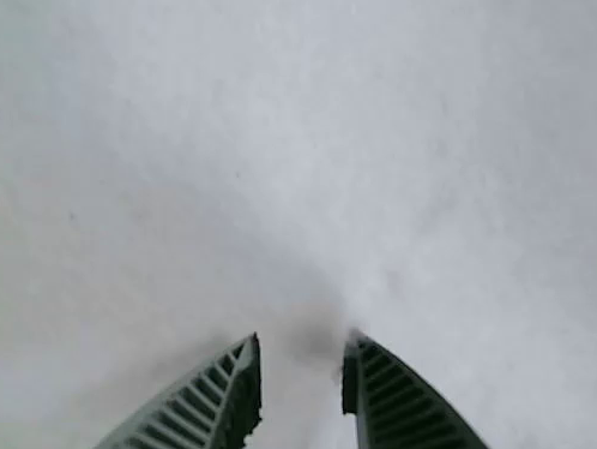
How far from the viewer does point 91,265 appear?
0.142 meters

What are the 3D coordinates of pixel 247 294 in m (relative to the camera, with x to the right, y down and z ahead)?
(-0.014, 0.019, 0.144)

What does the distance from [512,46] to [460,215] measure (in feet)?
0.147

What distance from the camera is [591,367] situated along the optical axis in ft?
0.479

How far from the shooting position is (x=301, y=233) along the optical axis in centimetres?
14.3

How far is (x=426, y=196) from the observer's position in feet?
0.471

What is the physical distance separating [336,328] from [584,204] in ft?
0.240

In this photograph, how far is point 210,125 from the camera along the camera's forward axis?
0.461ft

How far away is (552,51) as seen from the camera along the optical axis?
0.142 m

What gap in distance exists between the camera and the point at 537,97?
0.462 ft

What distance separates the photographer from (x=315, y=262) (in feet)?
0.472

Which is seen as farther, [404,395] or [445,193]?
[445,193]

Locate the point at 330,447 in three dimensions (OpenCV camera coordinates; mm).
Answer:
(9, 62, 148)

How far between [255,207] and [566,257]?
0.275ft

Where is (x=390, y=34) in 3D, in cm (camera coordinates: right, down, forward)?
(2.3, -4.8, 14.0)

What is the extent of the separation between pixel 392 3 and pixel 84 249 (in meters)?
0.101

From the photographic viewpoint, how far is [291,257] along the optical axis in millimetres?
144

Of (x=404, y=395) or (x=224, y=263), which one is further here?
(x=224, y=263)

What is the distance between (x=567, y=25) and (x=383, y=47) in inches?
1.88

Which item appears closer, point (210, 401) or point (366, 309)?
point (210, 401)
